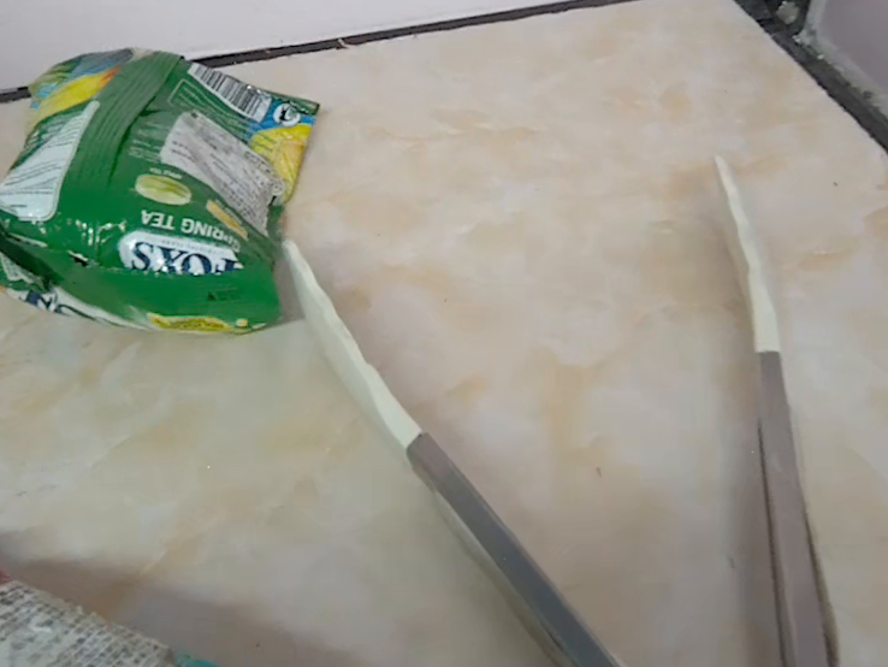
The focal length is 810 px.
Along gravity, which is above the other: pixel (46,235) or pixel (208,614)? Pixel (46,235).
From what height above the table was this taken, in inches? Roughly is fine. 8 inches.
